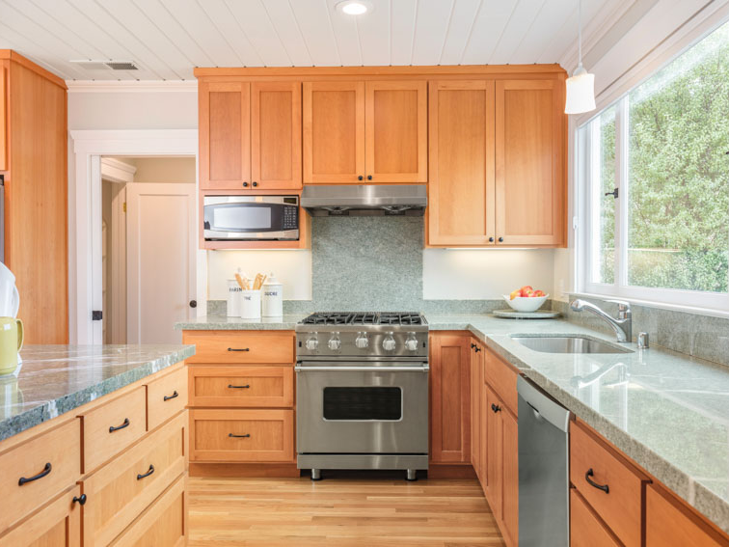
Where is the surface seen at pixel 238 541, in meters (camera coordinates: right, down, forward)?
(-0.57, 1.21, 2.30)

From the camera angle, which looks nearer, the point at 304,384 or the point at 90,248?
the point at 304,384

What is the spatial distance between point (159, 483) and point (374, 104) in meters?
2.44

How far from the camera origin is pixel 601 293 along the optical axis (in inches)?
111

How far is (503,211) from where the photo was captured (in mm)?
3190

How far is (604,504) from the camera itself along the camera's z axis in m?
1.14

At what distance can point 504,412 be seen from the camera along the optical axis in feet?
6.96

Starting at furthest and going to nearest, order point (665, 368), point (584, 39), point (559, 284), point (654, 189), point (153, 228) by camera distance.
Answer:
1. point (153, 228)
2. point (559, 284)
3. point (584, 39)
4. point (654, 189)
5. point (665, 368)

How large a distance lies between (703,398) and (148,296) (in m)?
4.15

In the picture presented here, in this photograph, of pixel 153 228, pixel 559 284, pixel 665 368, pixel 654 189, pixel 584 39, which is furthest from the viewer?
pixel 153 228

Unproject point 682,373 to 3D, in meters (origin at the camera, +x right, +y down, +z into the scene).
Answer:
(0.96, 0.30, 1.52)

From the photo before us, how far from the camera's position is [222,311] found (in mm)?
3557

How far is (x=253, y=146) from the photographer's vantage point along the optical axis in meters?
3.23

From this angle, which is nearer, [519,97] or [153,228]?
[519,97]

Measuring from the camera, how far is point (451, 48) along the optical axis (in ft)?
9.60

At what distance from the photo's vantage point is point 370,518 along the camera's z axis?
2.49m

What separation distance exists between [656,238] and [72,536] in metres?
2.40

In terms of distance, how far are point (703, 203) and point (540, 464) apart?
3.90 feet

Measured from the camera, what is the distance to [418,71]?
3.18m

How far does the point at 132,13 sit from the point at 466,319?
2431 millimetres

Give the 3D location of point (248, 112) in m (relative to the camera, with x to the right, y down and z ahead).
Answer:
(-0.74, -1.02, 3.23)

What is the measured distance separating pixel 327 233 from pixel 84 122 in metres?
1.86
